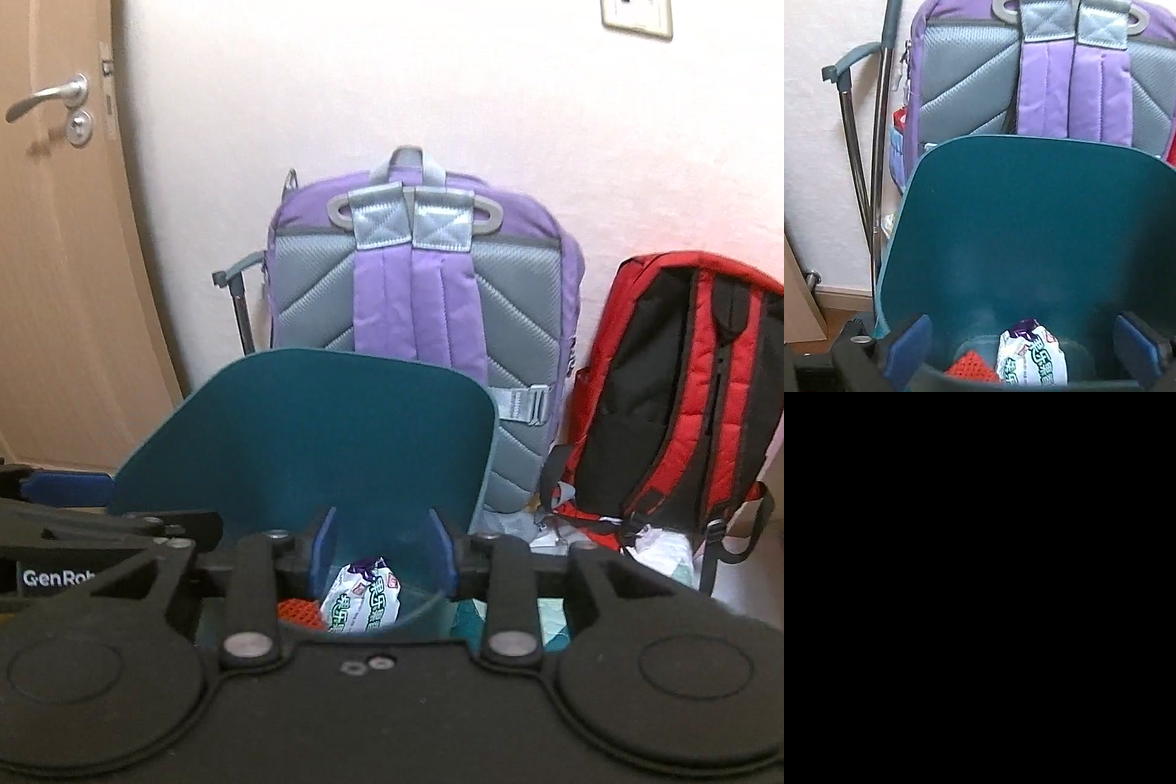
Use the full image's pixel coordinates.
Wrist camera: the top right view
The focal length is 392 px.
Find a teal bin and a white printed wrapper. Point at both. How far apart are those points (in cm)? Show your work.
Teal bin: pixel (1054, 232), depth ~ 39.5 cm
White printed wrapper: pixel (1032, 355), depth ~ 45.3 cm
Gap in the image plane ~ 15.2 cm
Depth gap = 45.3 - 39.5 = 5.8 cm
Straight-line distance = sqrt(gap in the image plane**2 + depth gap**2) = sqrt(15.2**2 + 5.8**2) = 16.3 cm
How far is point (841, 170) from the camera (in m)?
0.650
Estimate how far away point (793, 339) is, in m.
0.832
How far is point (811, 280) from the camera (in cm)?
84.0
